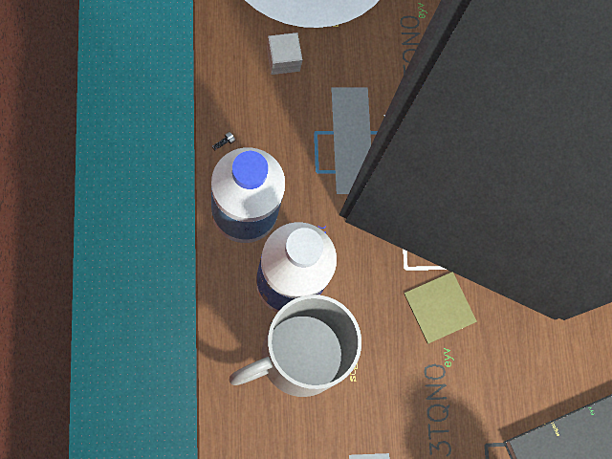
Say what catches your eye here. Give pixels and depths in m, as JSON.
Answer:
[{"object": "bottle", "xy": [295, 264], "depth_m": 0.728}]

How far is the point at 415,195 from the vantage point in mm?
743

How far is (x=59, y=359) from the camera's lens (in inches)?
62.44

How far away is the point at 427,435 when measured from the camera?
2.795 ft

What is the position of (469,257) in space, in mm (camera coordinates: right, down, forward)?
(150, 26, 829)

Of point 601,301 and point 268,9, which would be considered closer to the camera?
point 601,301

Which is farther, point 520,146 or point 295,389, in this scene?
point 295,389

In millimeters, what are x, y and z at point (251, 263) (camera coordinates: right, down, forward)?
(-52, 33, 875)

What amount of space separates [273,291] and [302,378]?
11.3 centimetres

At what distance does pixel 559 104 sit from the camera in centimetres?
51.3

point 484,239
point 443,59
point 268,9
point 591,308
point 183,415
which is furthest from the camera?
point 183,415

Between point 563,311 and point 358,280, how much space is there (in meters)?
0.20

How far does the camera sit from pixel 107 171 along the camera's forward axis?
1808 mm

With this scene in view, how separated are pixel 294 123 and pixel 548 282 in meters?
0.30

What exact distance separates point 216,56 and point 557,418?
49.1 cm

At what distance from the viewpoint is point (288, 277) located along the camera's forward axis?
74.8 centimetres

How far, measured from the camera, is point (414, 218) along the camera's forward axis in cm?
79.6

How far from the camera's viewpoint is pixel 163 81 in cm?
186.6
